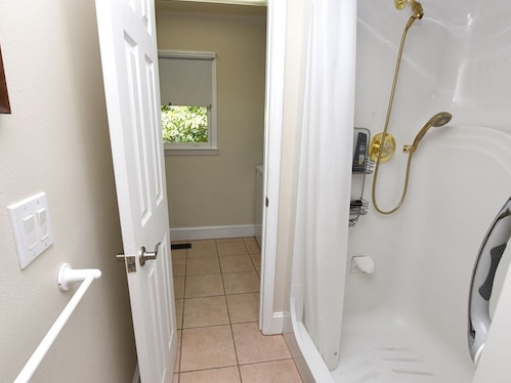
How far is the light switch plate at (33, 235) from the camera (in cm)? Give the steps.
Edge pixels: (43, 192), (20, 269)
Real size ≈ 16.4 cm
Apparent size = √((43 - 20)² + (269 - 192)²) = 80 px
Focal length ≈ 270 px
Depth = focal length · real size / apparent size = 270 · 16.4 / 80 = 55.4 cm
